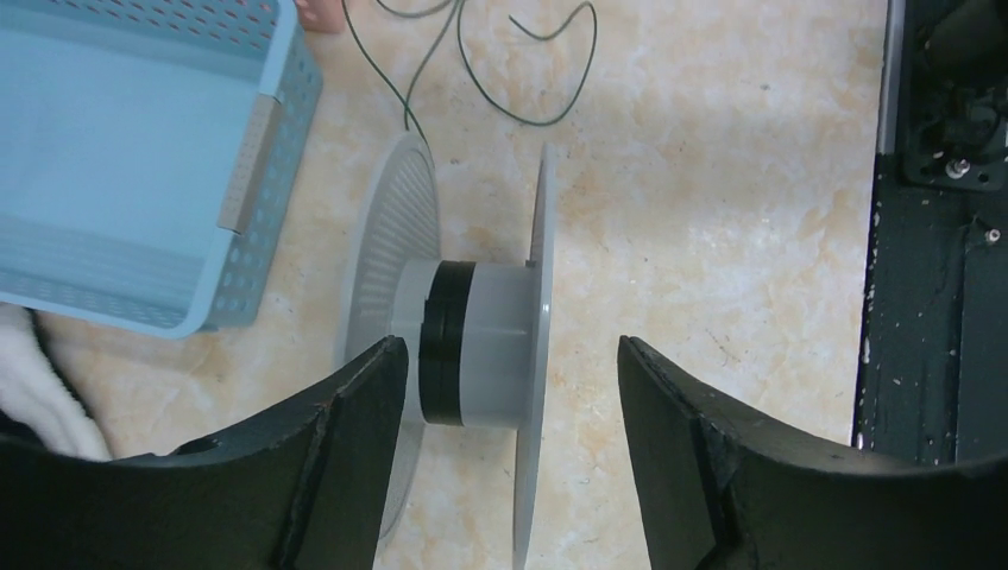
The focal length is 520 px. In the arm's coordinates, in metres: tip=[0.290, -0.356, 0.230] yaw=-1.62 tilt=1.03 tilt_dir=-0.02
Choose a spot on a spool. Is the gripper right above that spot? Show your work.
Spool: pixel (467, 309)
Spot straight below the gripper: (518, 355)
Error right in the picture ≈ -0.020 m
Error up in the picture ≈ 0.018 m
Picture right, in the arm's axes = (cos(yaw), sin(yaw)) = (cos(-1.62), sin(-1.62)) = (-0.049, -0.999)
Picture up, in the arm's axes = (-sin(yaw), cos(yaw)) = (0.999, -0.049)
Move = error right · picture right + error up · picture up = -0.020 · (-0.049, -0.999) + 0.018 · (0.999, -0.049) = (0.019, 0.019) m
Goal = tip + move = (0.290, -0.356) + (0.019, 0.019) = (0.309, -0.337) m
Length of the move = √(0.019² + 0.019²) = 0.027 m
Lined up (within 0.02 m)? 0.027 ≥ 0.02, so no
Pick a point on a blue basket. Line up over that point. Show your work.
Blue basket: pixel (158, 89)
Spot straight below the gripper: (518, 355)
Error right in the picture ≈ -0.271 m
Error up in the picture ≈ 0.198 m
Picture right, in the arm's axes = (cos(yaw), sin(yaw)) = (cos(-1.62), sin(-1.62)) = (-0.049, -0.999)
Picture up, in the arm's axes = (-sin(yaw), cos(yaw)) = (0.999, -0.049)
Move = error right · picture right + error up · picture up = -0.271 · (-0.049, -0.999) + 0.198 · (0.999, -0.049) = (0.211, 0.261) m
Goal = tip + move = (0.290, -0.356) + (0.211, 0.261) = (0.501, -0.095) m
Length of the move = √(0.211² + 0.261²) = 0.336 m
Lined up already (within 0.02 m)? 0.336 ≥ 0.02, so no
